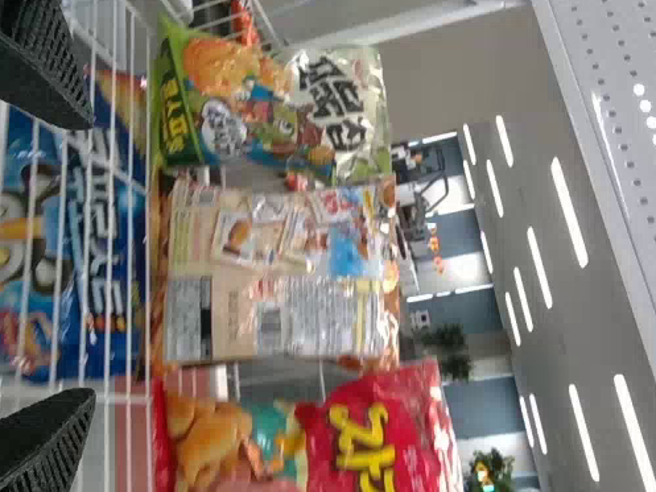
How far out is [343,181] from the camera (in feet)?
1.52

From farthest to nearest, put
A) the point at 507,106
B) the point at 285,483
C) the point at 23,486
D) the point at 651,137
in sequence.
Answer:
the point at 507,106, the point at 651,137, the point at 285,483, the point at 23,486

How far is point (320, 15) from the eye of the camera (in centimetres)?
186.2

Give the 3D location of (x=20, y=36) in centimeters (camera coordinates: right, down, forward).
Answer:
(-6.9, -4.7, 11.3)

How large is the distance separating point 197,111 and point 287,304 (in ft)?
0.57

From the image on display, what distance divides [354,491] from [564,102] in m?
0.36

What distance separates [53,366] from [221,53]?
0.958 ft

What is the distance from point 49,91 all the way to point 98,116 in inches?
13.33

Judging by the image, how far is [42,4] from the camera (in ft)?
0.40

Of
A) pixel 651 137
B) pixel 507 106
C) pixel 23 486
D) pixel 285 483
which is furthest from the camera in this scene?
pixel 507 106

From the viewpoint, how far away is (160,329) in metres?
0.37

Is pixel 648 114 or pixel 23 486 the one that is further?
pixel 648 114

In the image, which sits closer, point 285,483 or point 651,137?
point 285,483

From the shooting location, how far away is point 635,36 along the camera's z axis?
1.494 feet

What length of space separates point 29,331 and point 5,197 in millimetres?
112

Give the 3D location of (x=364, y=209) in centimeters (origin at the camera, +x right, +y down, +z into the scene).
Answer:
(2.9, -3.0, 42.2)

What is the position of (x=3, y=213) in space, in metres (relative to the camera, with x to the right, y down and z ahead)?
(-0.261, -0.027, 0.402)

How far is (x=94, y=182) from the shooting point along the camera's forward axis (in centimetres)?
42.6

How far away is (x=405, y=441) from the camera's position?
0.36 meters

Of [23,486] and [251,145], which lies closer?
[23,486]

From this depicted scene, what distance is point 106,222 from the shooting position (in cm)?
42.3

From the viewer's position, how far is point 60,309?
395mm

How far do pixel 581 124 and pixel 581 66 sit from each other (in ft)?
0.19
